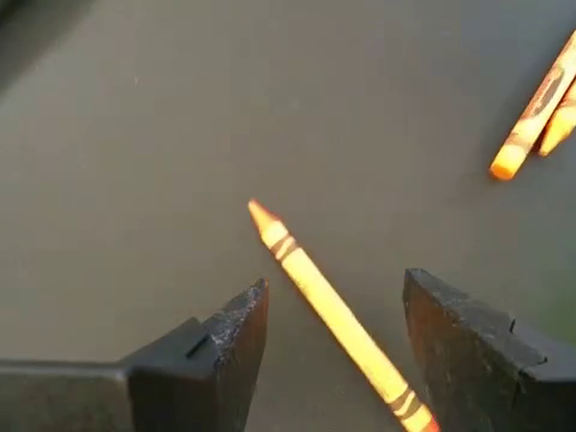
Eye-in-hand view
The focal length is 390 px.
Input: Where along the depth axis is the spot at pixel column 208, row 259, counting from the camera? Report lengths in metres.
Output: roughly 0.134 metres
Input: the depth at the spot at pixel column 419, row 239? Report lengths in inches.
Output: roughly 5.3 inches
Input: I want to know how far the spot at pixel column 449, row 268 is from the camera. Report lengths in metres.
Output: roughly 0.132 metres
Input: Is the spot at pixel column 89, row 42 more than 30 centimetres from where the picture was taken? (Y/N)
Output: N
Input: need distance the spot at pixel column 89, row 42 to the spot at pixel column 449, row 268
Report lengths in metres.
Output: roughly 0.163 metres
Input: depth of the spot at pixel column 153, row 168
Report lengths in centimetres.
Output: roughly 14.3 centimetres
